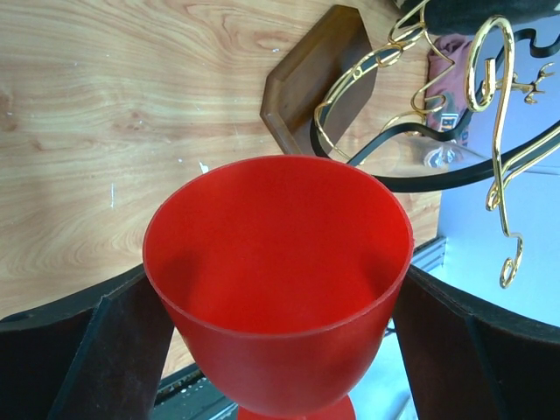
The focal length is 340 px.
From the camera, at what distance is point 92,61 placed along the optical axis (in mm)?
268

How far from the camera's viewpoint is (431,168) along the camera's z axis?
698 mm

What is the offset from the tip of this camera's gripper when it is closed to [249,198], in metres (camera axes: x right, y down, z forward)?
(-0.015, -0.025, -0.001)

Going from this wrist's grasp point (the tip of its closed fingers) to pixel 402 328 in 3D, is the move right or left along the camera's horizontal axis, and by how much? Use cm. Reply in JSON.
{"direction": "right", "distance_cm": 4.3}

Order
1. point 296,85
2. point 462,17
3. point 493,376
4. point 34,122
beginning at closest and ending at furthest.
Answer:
point 493,376 → point 34,122 → point 296,85 → point 462,17

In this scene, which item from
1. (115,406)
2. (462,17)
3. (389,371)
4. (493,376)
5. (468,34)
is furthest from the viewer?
(389,371)

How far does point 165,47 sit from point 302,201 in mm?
240

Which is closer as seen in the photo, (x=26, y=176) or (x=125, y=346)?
(x=125, y=346)

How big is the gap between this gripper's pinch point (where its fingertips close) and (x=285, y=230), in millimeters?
12

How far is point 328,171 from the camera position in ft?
0.45

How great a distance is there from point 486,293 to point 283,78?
2.498ft

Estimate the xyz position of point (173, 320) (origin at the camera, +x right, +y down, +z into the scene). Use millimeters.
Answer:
(-32, 31, 98)

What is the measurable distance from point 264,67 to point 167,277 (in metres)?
0.32

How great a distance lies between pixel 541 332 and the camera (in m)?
0.07

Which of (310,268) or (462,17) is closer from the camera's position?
(310,268)

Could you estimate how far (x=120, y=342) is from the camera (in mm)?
92

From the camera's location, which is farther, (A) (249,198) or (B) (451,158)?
(B) (451,158)

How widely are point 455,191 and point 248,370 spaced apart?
0.86 metres

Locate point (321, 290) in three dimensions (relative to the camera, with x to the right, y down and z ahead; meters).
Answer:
(0.017, 0.036, 0.158)

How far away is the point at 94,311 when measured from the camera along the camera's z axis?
0.08 metres

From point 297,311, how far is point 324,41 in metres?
0.37

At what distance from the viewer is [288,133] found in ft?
1.35

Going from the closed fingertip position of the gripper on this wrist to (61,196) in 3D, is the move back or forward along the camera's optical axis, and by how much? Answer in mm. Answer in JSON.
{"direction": "forward", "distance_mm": 123}

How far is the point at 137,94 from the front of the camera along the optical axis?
0.30 metres

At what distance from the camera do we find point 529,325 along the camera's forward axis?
0.07m

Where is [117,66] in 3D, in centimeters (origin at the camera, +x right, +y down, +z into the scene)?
(-13.9, -12.2, 28.0)
